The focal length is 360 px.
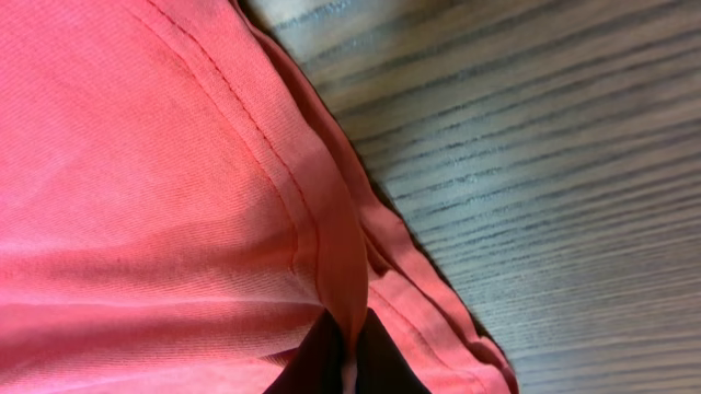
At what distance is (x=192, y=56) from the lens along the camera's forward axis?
91 millimetres

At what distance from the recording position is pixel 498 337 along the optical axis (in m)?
0.152

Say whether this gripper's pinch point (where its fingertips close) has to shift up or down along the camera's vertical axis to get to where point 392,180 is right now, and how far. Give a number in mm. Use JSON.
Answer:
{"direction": "up", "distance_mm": 40}

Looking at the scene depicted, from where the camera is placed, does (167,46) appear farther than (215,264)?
No

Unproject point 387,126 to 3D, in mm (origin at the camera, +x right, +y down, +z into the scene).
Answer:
(11, -19, 100)

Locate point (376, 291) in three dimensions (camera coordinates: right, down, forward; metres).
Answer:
(0.011, 0.036, 0.131)

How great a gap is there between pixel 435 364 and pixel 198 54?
148 millimetres

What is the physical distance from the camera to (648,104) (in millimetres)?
89

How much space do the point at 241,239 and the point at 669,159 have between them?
12.9 cm

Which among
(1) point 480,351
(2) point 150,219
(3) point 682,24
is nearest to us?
(3) point 682,24

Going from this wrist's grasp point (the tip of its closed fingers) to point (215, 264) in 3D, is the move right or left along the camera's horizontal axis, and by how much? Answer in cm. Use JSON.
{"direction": "left", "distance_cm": 4.6}

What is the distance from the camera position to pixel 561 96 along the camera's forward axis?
0.295 ft

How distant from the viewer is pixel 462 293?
13.8cm

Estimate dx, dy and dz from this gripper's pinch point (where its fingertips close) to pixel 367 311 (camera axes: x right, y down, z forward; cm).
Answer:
(0.5, -0.6, -0.8)

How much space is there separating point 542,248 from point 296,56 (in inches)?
3.96

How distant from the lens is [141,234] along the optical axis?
0.417 feet

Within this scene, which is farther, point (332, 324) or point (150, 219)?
point (150, 219)

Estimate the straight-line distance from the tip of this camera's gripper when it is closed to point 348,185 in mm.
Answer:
41

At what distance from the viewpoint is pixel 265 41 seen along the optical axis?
8.8 cm

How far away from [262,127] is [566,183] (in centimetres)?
9.0

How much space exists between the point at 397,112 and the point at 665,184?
8.0 centimetres

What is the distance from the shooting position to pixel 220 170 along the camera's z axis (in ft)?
0.360

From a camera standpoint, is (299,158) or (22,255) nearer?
(299,158)

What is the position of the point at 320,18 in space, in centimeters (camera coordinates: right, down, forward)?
(-0.6, -4.3, 8.5)

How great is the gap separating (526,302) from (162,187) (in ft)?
0.455

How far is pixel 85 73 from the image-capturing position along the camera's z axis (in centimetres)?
9.6

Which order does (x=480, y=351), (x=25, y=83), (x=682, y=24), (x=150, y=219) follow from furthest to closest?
1. (x=480, y=351)
2. (x=150, y=219)
3. (x=25, y=83)
4. (x=682, y=24)
